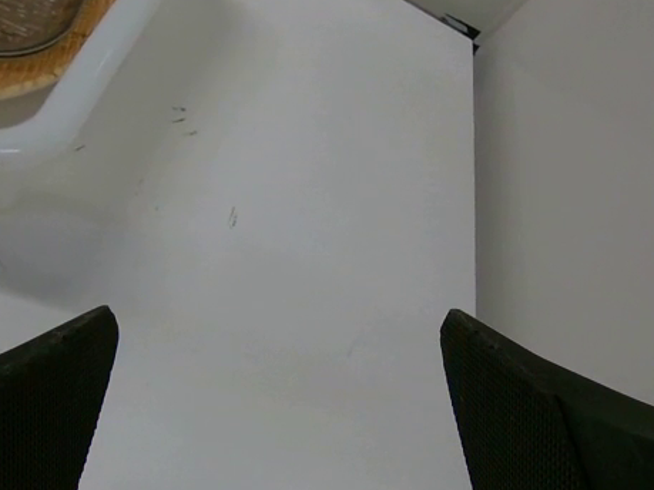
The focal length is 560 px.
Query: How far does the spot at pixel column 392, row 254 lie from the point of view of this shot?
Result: Roughly 48 cm.
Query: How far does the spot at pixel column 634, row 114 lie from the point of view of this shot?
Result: Roughly 45 cm.
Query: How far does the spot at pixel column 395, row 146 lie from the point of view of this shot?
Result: Roughly 54 cm.
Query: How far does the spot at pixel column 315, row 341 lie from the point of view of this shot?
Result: Roughly 41 cm.
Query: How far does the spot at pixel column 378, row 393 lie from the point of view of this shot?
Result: Roughly 42 cm.
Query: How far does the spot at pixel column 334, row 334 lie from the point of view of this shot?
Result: Roughly 42 cm.
